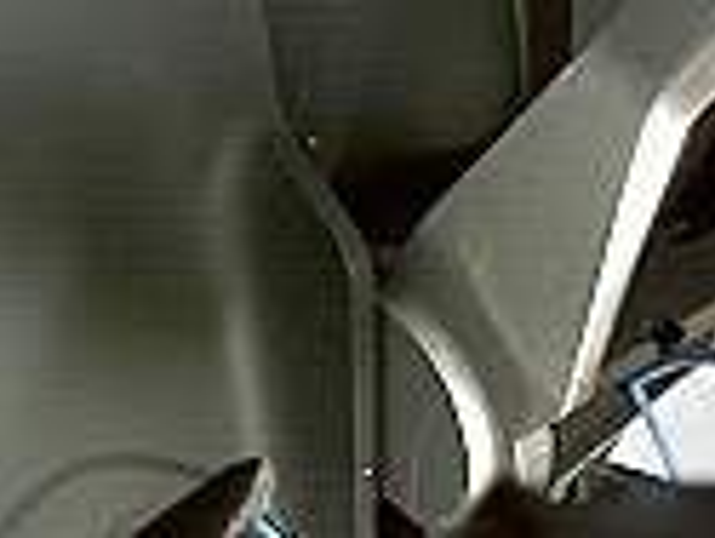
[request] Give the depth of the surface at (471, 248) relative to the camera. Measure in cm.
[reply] Roughly 16.6 cm from the viewpoint.
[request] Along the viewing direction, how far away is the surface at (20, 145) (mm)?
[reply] It's roughly 145 mm from the lens.
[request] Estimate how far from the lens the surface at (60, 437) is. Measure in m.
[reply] Somewhere near 0.169 m.
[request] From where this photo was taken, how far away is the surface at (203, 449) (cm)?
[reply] Roughly 20.4 cm.
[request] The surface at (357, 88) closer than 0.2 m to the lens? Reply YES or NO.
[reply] NO
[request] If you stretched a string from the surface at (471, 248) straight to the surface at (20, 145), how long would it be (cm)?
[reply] About 13.9 cm apart.
